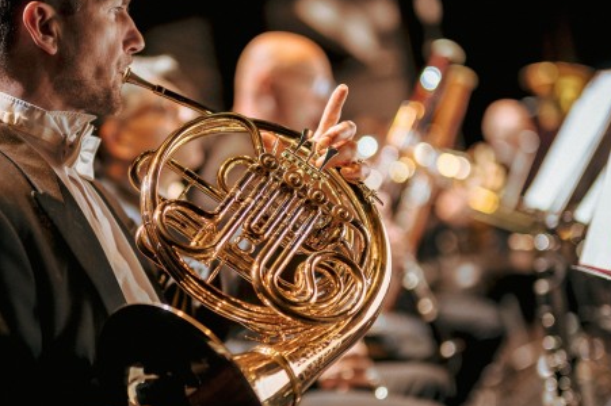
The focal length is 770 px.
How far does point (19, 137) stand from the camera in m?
1.49

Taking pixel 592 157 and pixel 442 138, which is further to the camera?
pixel 442 138

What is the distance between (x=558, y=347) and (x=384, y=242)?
1.82 m

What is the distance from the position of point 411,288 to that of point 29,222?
303 cm

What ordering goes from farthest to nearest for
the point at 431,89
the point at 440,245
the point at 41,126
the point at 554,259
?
the point at 440,245 → the point at 431,89 → the point at 554,259 → the point at 41,126

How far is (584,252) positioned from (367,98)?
16.5 ft

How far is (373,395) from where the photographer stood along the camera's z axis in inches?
101

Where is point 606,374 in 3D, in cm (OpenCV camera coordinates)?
(190, 108, 496)

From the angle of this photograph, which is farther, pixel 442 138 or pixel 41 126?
pixel 442 138

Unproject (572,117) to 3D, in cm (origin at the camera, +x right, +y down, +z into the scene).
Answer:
(104, -34, 304)

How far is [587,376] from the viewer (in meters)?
4.40

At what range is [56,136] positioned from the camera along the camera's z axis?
5.20ft

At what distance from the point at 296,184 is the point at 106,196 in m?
0.48

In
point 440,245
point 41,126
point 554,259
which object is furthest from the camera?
point 440,245

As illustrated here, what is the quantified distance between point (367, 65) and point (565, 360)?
437 cm

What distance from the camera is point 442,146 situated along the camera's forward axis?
4.19 metres

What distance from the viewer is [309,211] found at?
5.56ft

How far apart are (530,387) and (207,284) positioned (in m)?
4.33

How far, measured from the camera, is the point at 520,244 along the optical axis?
16.6 ft

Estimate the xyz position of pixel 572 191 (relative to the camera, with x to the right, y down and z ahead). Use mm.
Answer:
(891, -39, 2619)

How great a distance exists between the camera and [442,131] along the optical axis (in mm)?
4253

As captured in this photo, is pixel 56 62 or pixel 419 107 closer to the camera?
pixel 56 62

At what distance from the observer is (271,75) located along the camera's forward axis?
2966mm
